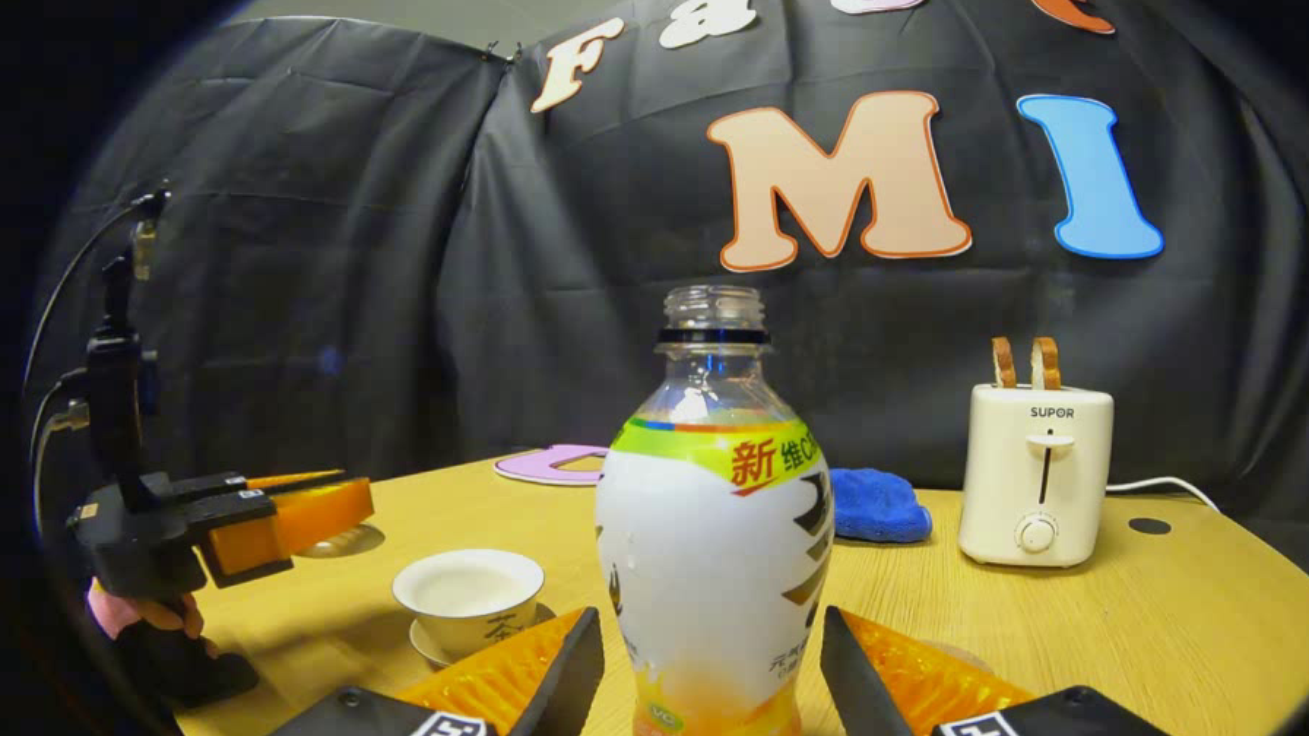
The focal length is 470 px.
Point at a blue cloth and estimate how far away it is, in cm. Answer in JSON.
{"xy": [874, 495], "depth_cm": 51.6}
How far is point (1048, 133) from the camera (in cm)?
46.0
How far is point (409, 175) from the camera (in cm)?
93.4
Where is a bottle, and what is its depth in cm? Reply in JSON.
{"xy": [712, 514], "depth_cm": 11.0}
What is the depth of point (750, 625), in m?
0.12
